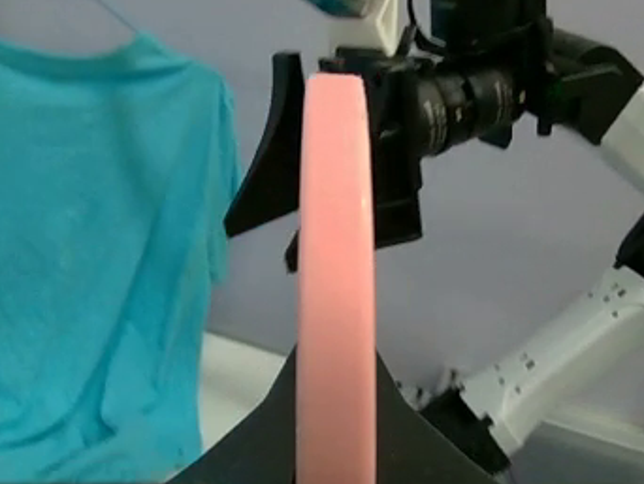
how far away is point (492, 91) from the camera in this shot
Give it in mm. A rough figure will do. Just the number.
465

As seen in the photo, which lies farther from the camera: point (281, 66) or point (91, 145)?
point (91, 145)

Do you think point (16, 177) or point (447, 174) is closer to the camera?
point (16, 177)

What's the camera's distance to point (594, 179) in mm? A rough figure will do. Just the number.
841

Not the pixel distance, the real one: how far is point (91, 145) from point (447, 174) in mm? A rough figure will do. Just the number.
409

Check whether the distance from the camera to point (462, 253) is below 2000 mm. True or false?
True

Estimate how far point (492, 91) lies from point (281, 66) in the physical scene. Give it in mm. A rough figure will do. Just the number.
134

